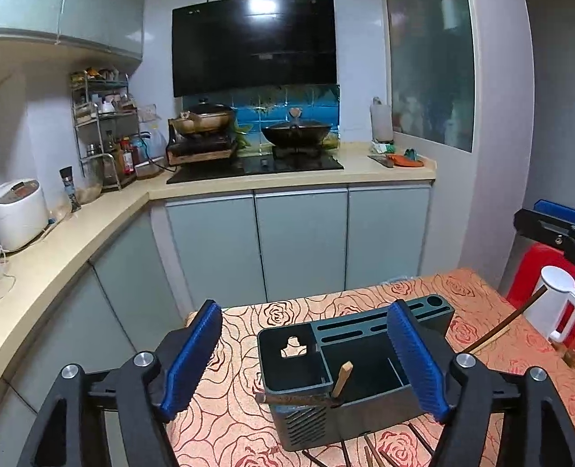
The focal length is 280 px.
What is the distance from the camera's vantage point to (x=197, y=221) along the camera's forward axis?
1073mm

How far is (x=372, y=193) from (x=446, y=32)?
2.495 ft

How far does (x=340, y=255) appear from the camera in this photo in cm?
118.6

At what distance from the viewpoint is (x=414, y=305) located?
0.275 m

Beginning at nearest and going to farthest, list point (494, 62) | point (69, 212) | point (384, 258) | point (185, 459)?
point (185, 459)
point (494, 62)
point (69, 212)
point (384, 258)

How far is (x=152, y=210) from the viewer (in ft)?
3.413

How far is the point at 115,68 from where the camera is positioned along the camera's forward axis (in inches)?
42.12

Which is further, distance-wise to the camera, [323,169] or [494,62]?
[323,169]

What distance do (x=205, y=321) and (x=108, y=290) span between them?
2.605 ft

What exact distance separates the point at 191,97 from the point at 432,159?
1278mm

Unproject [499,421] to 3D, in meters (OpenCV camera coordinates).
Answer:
(0.296, 0.268, 0.234)

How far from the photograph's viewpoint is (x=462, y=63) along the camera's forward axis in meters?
0.699

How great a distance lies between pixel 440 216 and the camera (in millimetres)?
1033

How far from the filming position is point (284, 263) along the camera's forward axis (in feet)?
3.889

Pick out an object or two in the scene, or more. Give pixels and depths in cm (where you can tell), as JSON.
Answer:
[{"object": "white kettle", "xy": [556, 303]}, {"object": "dark green utensil holder", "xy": [347, 386]}, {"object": "rose-patterned table", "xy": [239, 466], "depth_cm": 24.8}]

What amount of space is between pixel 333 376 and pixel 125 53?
61.98 inches

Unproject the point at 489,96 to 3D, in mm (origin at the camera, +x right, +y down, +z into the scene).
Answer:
(654, -455, 645)
